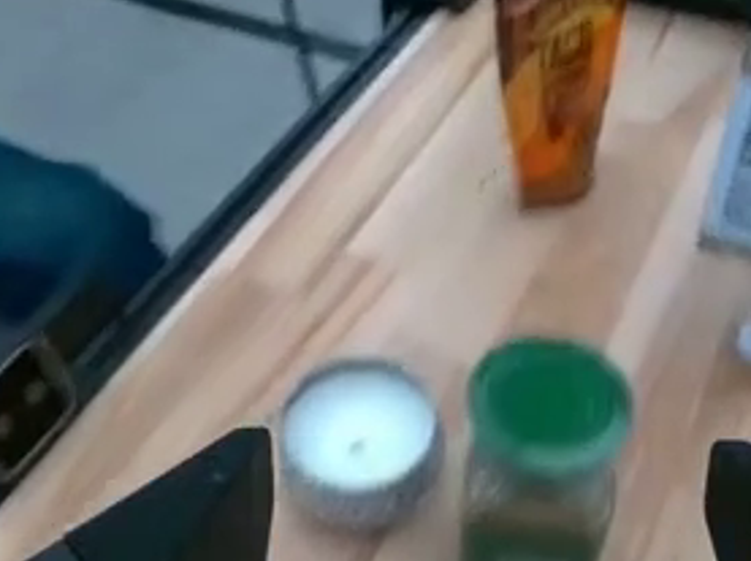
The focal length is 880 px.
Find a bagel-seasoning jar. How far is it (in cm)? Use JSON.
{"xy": [551, 397], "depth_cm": 23.4}
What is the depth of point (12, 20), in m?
2.030
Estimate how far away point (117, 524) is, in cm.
7.7
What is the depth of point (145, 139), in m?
1.729
